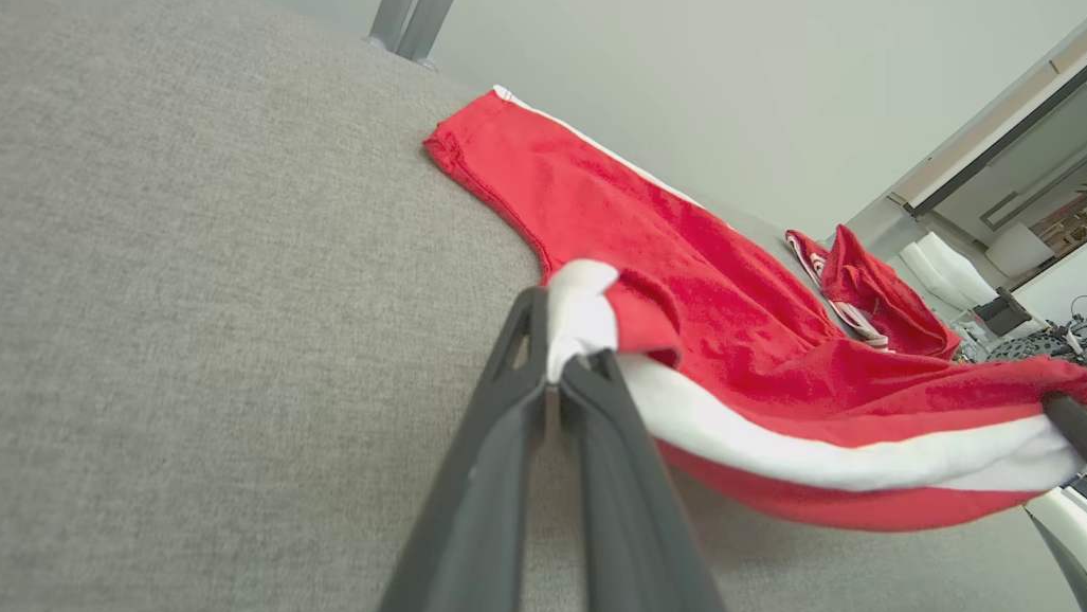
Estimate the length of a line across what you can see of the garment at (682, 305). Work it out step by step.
Physical span ≈ 30.2 cm
Edge pixels: (438, 165), (1024, 500)
Span in pixels = sqrt((1024 - 438)^2 + (500 - 165)^2) = 675 px
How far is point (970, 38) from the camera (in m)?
0.831
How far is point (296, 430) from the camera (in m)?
0.158
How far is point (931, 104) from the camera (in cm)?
92.7
